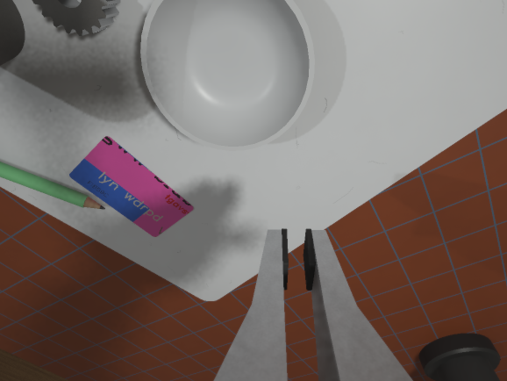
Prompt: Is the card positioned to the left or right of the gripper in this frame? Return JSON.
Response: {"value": "left"}

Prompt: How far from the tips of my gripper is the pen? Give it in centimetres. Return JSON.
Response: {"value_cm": 21.6}

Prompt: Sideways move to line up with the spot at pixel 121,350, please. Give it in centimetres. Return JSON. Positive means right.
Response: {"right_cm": -20.8}

